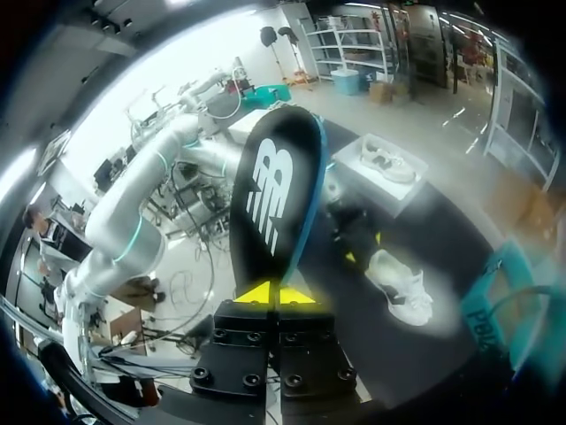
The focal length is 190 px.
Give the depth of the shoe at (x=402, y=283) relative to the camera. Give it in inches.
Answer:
15.8 inches
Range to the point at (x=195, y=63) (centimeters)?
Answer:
250.6 centimeters
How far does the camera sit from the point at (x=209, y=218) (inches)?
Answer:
79.4 inches
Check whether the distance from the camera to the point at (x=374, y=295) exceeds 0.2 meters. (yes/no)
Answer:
yes
